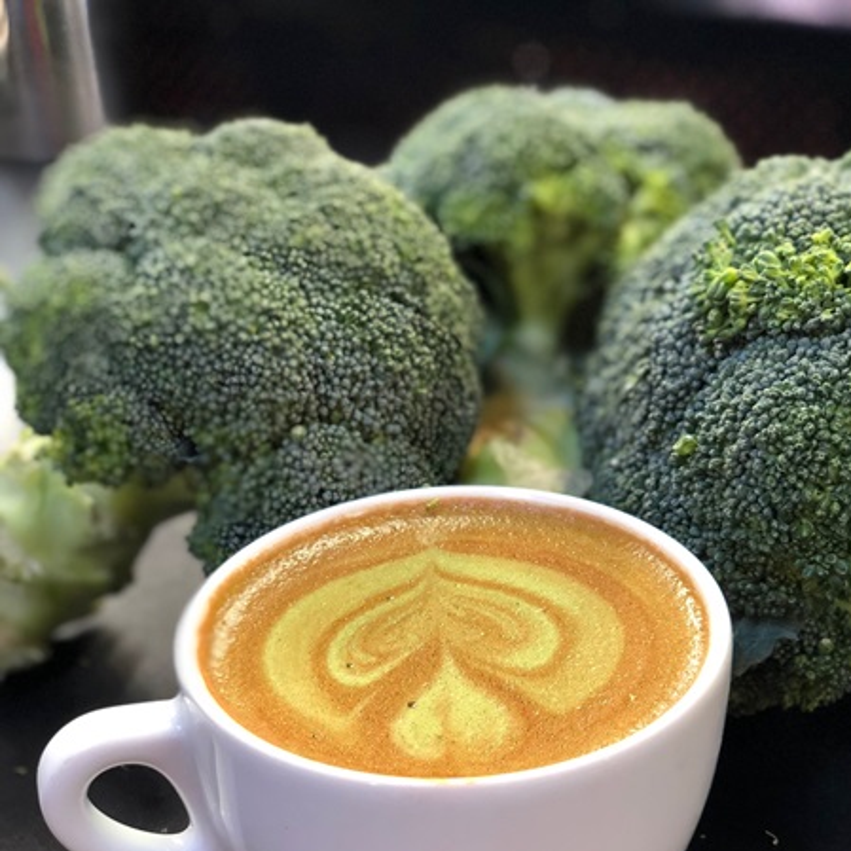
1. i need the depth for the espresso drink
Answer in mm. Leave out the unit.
377
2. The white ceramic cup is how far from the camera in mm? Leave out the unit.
339
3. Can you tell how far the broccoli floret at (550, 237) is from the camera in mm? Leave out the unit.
526
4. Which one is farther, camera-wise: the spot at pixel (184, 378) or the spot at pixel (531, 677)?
spot at pixel (184, 378)
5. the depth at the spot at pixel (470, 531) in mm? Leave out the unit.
406
